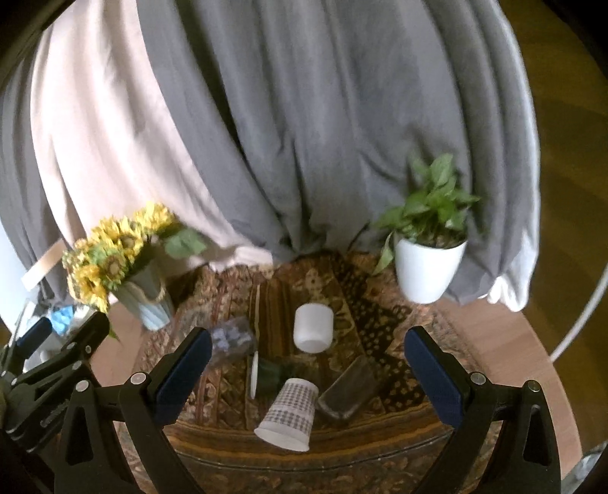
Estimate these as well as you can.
What is the camera-relative position of the plain white plastic cup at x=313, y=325, in centimetres, with the axes x forward, y right, z up?
Answer: (36.6, 1.2, -10.2)
